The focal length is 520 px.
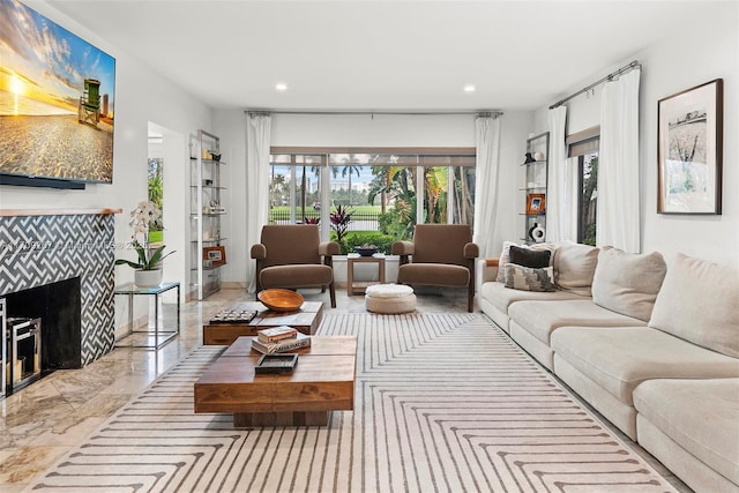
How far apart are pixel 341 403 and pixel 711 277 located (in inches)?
80.2

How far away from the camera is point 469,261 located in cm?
575

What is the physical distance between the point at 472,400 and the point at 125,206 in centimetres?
335

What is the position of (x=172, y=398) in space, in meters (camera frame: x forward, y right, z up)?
(2.94, -1.12, -0.86)

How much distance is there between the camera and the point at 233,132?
23.3ft

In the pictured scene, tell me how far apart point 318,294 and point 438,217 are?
6.94ft

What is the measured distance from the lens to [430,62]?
473 cm

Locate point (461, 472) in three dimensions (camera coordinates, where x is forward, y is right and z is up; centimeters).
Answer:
(211, 37, -92)

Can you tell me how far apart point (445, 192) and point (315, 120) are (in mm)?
2084

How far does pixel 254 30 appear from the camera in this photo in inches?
155

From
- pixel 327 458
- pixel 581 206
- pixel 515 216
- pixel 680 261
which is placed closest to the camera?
pixel 327 458

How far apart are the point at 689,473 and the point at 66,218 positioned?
12.0ft

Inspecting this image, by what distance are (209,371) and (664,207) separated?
3457 mm

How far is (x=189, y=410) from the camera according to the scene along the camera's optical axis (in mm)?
2775

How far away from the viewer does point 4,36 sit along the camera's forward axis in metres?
2.81

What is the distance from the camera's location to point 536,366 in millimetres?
3574

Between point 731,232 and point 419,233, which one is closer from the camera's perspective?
point 731,232

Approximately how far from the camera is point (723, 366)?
2.36 meters

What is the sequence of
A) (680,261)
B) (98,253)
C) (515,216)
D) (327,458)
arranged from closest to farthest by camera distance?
1. (327,458)
2. (680,261)
3. (98,253)
4. (515,216)

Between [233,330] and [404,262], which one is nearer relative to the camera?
[233,330]

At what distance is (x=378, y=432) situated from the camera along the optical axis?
2.49m

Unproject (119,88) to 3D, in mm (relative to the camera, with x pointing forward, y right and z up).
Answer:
(4395, -2116, 1339)

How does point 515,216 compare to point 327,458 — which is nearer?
point 327,458
